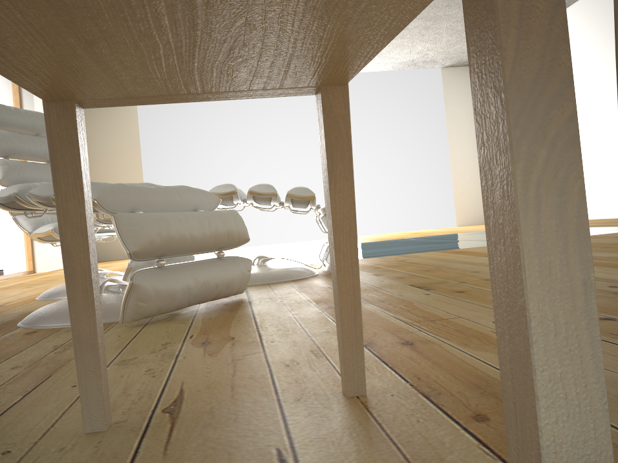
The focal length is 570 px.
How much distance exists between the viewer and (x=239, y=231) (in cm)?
188

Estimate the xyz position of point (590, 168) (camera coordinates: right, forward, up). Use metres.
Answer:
(3.17, 6.43, 0.71)

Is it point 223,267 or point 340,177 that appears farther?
point 223,267

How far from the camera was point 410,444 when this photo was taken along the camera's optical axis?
565 mm

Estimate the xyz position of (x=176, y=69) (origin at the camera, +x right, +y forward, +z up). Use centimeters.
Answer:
(-13, 56, 16)

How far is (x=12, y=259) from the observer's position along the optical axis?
540cm

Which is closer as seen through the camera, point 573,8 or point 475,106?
point 475,106

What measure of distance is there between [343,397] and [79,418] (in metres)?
0.34

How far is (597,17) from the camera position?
6.03 meters

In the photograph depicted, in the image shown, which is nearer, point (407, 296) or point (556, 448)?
point (556, 448)

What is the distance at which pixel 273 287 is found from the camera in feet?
7.27

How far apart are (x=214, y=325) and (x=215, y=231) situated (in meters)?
0.42

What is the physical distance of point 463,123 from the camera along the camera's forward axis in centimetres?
874

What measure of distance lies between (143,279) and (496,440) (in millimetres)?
1127

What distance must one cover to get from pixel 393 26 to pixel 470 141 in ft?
28.5

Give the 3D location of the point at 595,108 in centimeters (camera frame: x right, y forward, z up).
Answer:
(313, 623, 134)

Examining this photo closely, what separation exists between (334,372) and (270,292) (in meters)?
1.17

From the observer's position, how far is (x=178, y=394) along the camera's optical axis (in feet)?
2.70

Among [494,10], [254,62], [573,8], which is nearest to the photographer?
[494,10]

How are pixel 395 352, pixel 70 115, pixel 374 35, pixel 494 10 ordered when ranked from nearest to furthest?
pixel 494 10 → pixel 374 35 → pixel 70 115 → pixel 395 352

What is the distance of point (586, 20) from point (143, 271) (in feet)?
20.7

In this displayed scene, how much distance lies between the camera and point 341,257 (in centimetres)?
71

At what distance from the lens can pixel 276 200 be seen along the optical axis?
2.39 m
